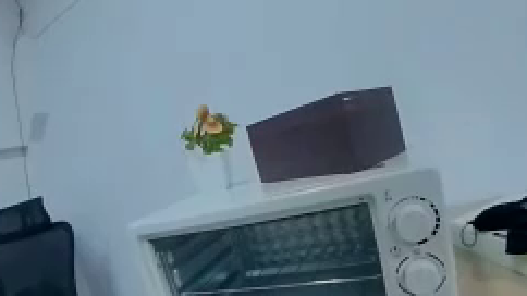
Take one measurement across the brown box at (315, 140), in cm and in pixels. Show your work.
Actual span ~ 22.0 cm
Opposite edges: (256, 157), (399, 118)
Span in the image = sqrt((399 - 256)**2 + (157 - 118)**2) = 148 px
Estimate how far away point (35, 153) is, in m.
1.65
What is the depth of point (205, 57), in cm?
124.9
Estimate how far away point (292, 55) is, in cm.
113.4
